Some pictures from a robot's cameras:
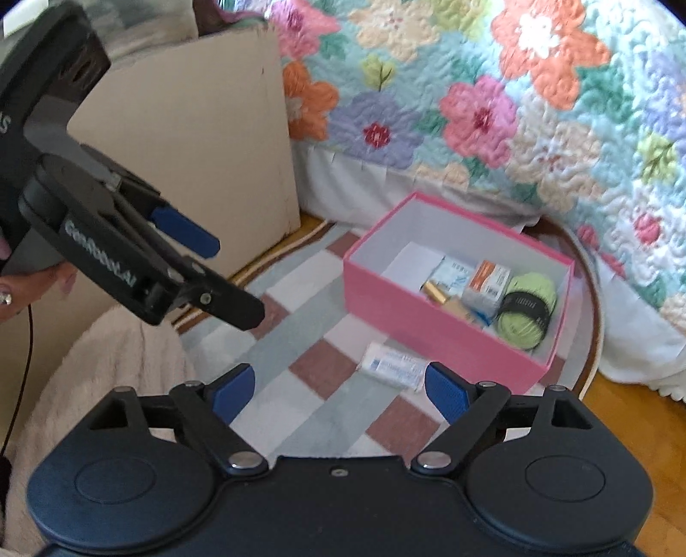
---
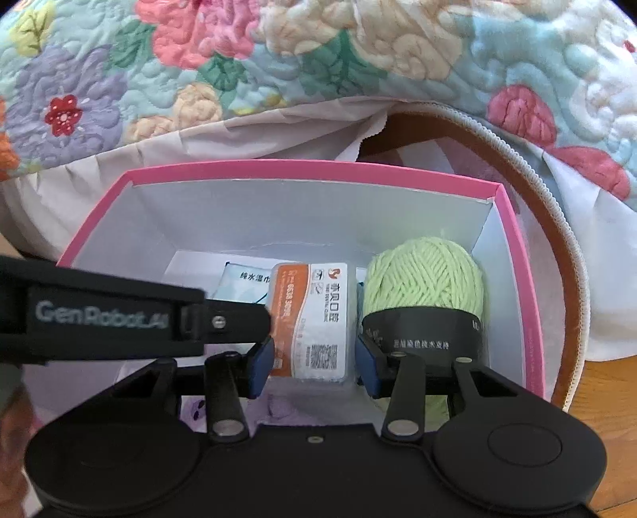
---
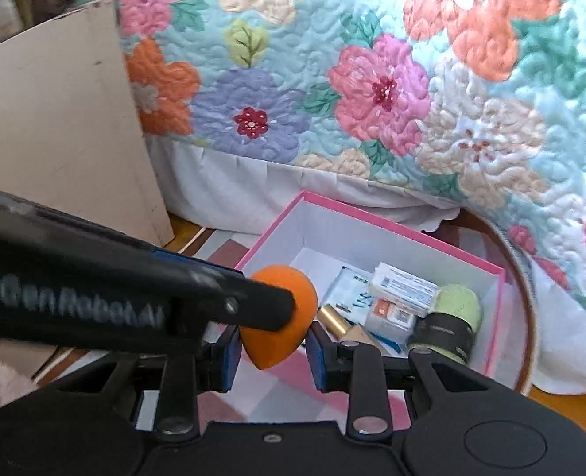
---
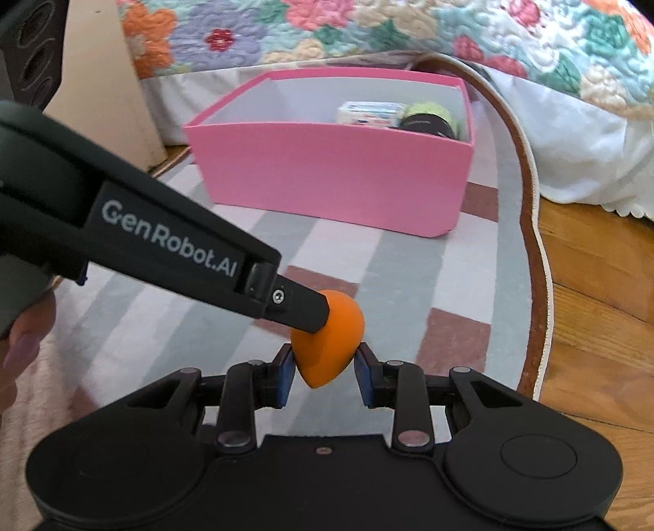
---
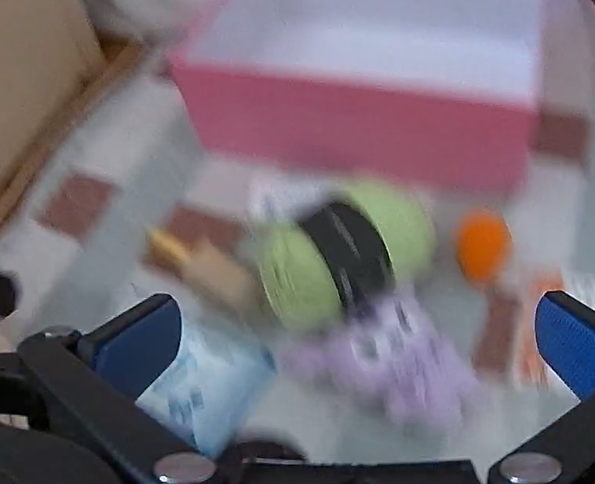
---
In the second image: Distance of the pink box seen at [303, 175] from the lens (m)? 0.18
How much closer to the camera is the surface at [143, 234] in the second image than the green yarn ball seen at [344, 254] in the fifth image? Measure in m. 0.11
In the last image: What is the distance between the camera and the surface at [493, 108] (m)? 0.36
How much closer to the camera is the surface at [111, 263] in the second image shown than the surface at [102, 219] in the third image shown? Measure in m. 0.18
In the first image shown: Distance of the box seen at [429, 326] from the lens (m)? 0.37
